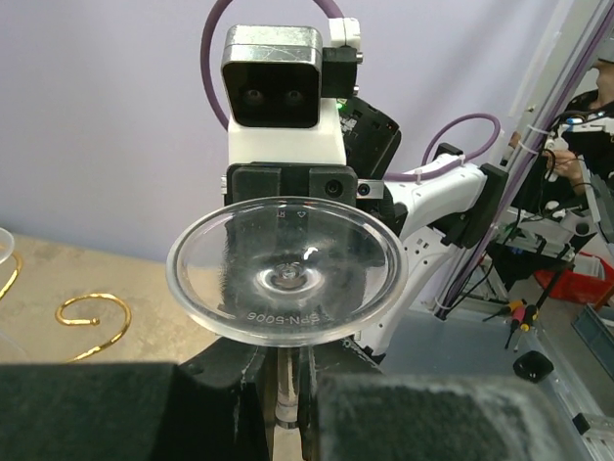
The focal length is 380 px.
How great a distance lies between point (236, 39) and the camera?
160mm

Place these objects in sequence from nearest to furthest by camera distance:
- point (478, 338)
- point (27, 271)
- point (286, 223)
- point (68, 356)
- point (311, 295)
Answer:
1. point (311, 295)
2. point (286, 223)
3. point (68, 356)
4. point (27, 271)
5. point (478, 338)

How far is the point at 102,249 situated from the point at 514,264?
3.879 feet

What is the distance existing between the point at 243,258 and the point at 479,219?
1.414ft

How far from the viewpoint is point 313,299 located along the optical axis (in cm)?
10.9

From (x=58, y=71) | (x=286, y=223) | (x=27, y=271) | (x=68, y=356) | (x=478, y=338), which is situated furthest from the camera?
(x=478, y=338)

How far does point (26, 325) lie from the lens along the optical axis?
0.628 meters

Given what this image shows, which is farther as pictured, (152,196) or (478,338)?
(478,338)

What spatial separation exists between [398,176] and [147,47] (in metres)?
0.511

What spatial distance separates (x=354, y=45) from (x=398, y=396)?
175mm

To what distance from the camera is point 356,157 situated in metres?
0.264

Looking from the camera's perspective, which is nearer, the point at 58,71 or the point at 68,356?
the point at 68,356

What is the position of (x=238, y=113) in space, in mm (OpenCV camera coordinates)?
(-33, -56, 182)

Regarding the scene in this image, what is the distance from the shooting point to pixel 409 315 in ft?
2.839

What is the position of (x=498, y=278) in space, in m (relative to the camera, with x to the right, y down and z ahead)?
(0.485, 0.122, 0.951)

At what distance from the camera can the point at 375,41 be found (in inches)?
24.85

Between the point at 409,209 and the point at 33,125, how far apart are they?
73.4cm

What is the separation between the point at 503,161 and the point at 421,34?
283 millimetres

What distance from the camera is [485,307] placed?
881 millimetres

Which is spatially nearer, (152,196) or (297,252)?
(297,252)

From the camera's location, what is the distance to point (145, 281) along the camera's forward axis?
773 millimetres

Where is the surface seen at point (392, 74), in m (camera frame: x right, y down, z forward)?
(0.149, -0.270, 0.658)

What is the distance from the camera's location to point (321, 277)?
119 mm
